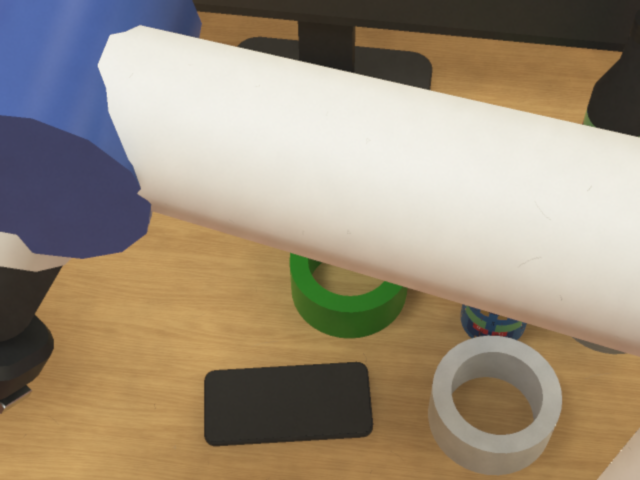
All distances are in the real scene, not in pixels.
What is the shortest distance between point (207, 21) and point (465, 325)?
0.486 metres

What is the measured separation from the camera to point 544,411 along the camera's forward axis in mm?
826

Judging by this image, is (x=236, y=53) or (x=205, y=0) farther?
(x=205, y=0)

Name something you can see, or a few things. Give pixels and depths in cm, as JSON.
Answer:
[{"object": "phone", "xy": [287, 404], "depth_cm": 87.6}]

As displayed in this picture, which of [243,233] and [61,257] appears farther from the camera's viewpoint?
[61,257]

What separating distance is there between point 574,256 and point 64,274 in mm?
726

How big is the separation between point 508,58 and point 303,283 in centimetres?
39.5

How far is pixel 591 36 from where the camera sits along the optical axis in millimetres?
940

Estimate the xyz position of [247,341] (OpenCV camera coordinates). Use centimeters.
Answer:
(-6.6, 9.3, 92.1)

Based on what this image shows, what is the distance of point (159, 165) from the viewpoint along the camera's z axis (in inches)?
14.55

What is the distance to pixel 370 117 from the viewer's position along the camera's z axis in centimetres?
34.4

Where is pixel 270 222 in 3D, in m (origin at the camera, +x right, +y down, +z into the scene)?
(-0.018, -0.006, 0.362)

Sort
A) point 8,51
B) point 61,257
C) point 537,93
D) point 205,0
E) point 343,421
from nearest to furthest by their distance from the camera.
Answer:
point 8,51, point 61,257, point 343,421, point 205,0, point 537,93

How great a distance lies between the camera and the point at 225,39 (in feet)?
3.736

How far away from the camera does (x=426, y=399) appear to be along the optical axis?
88.6 cm

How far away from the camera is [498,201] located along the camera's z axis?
1.058 ft

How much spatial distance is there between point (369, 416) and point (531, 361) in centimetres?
14.6

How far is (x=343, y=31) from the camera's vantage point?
995 millimetres
